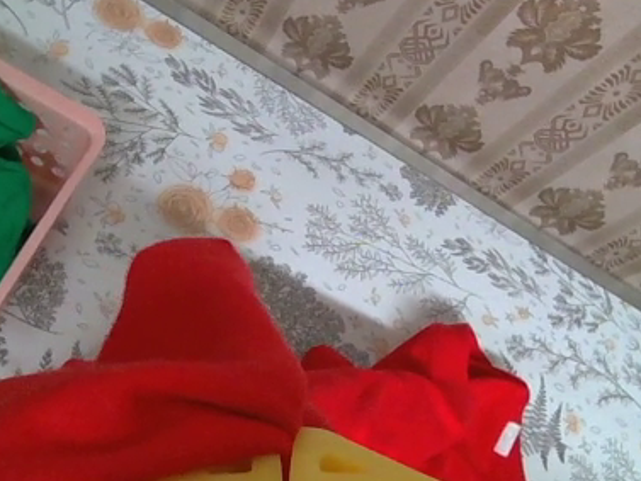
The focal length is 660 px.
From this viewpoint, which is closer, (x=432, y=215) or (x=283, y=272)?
(x=283, y=272)

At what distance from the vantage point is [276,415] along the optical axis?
85 millimetres

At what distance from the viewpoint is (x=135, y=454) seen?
0.257ft

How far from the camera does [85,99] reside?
47.8 cm

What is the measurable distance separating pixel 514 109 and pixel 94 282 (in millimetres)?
368

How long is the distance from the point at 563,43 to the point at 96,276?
38.0cm

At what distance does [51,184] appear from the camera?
0.416 meters

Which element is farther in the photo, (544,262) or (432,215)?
(544,262)

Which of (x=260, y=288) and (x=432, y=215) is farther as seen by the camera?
(x=432, y=215)

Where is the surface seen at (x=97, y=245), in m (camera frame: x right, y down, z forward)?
(-0.151, 0.003, 0.438)

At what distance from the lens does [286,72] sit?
59.4 centimetres

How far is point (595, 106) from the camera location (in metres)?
0.540

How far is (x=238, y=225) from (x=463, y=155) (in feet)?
0.798

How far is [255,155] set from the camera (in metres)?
0.527

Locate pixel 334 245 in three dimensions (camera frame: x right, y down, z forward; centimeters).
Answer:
(1.0, 0.4, 52.6)

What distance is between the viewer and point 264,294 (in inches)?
18.90

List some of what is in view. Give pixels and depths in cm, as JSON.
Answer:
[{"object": "red t-shirt", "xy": [395, 398], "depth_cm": 42.3}]

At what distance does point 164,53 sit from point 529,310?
380 millimetres
